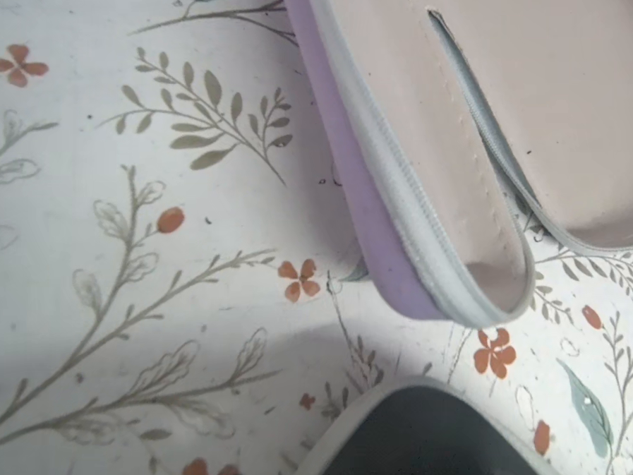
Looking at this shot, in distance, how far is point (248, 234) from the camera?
13.1cm

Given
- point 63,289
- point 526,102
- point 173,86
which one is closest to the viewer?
point 63,289

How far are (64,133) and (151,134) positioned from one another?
0.02 metres

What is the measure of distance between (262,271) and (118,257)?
34 millimetres

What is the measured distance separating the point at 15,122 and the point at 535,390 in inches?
6.25

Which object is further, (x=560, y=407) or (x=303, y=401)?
(x=560, y=407)

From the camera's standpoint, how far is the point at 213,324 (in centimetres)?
12.2

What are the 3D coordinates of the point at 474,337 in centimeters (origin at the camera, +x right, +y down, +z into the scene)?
(4.9, 2.9, 14.1)

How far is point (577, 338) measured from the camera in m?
0.15

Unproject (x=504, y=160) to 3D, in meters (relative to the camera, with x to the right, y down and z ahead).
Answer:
(0.066, -0.025, 0.159)

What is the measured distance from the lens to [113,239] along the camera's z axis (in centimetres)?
12.3

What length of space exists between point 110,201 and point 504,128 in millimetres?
128

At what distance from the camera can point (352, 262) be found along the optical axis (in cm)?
13.7

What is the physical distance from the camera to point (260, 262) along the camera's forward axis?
130mm

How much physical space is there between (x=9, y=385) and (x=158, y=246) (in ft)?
0.13

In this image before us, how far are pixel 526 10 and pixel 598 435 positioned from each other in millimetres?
146

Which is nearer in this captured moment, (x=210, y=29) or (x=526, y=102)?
(x=210, y=29)

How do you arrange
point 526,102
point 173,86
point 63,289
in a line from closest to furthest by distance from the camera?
point 63,289
point 173,86
point 526,102

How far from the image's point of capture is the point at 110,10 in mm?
142

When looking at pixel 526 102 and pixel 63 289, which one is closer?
pixel 63 289

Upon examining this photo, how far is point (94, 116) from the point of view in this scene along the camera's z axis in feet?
0.43

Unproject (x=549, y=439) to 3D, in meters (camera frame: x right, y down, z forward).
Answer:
(0.071, 0.058, 0.137)

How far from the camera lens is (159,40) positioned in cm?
14.3
